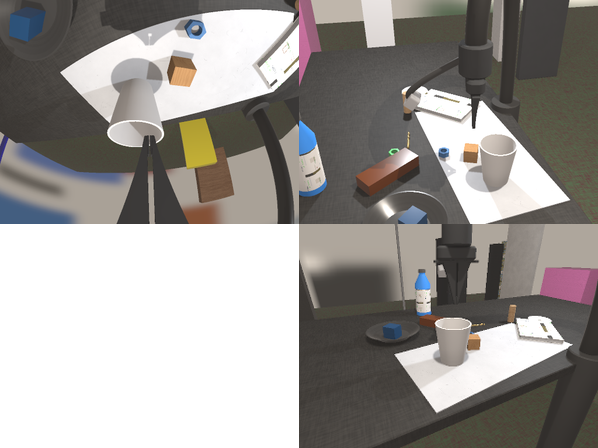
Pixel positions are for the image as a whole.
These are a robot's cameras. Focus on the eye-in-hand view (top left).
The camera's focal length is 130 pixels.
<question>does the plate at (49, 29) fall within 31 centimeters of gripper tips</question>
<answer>Yes.</answer>
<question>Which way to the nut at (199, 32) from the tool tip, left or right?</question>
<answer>right</answer>
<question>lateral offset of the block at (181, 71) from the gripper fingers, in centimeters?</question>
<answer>right 4.8</answer>
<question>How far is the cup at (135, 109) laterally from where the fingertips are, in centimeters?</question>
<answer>left 1.6</answer>
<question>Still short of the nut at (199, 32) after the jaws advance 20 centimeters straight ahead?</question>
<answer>No.</answer>
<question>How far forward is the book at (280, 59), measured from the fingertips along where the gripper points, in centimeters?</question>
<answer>11.6</answer>
